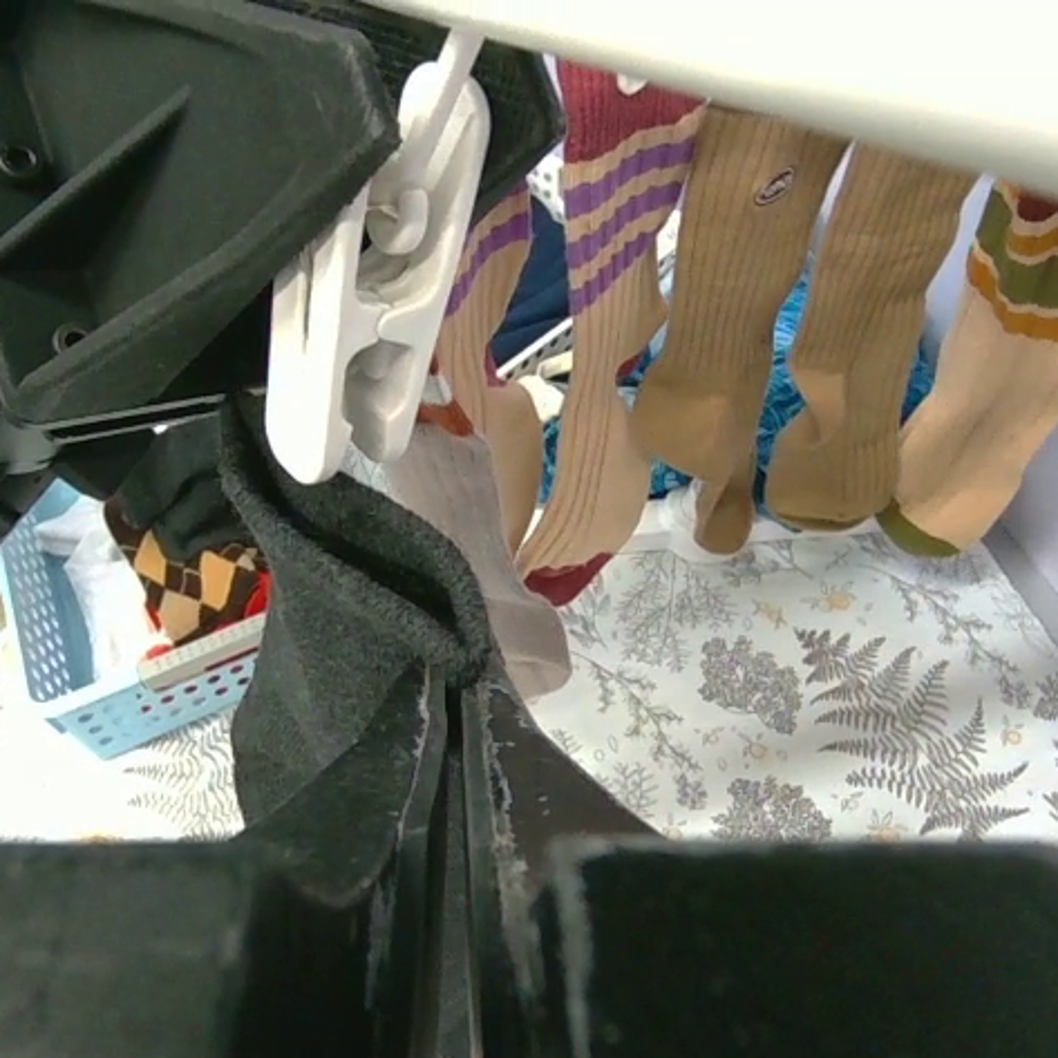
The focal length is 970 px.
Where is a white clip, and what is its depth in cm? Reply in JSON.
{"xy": [359, 307], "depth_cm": 12.4}
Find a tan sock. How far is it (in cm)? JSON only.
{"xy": [1050, 256], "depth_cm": 40.2}
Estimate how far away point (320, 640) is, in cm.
16.0
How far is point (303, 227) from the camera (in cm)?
11.8
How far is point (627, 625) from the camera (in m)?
0.624
